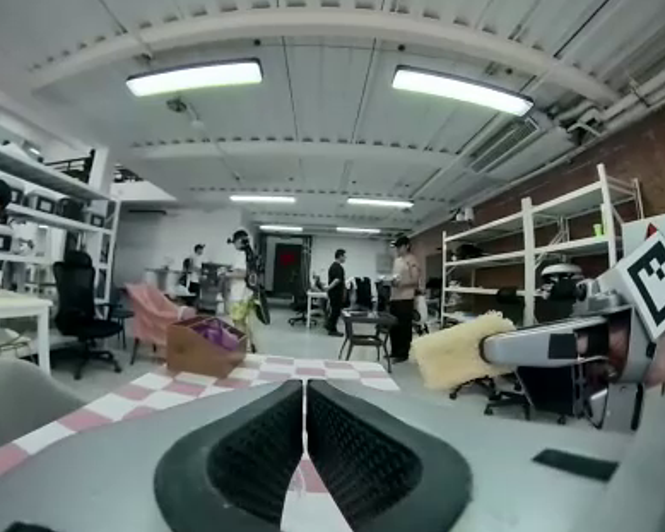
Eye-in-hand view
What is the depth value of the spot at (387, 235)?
approx. 5.63 meters

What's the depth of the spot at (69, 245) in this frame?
approx. 3.35 meters

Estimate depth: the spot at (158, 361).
approx. 2.38 meters

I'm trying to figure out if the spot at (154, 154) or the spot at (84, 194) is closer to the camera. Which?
the spot at (84, 194)

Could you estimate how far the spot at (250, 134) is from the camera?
approx. 3.12 meters

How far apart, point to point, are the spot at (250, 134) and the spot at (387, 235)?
approx. 3.58 meters

